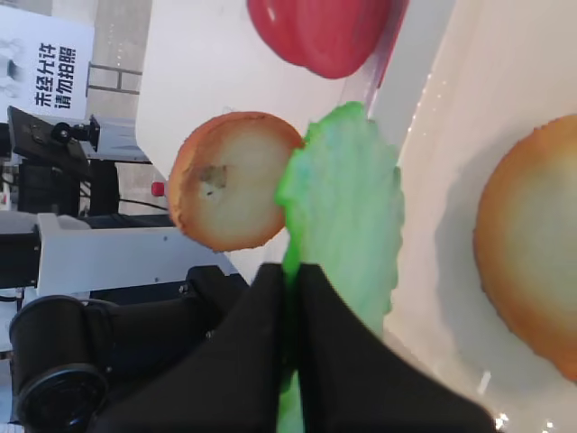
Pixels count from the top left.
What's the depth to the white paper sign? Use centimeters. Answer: 204.8
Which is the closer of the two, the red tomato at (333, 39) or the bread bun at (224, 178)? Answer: red tomato
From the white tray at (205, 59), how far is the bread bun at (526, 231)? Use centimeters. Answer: 36.2
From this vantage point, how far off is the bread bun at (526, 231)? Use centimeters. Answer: 17.7
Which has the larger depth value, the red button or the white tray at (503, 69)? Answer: red button
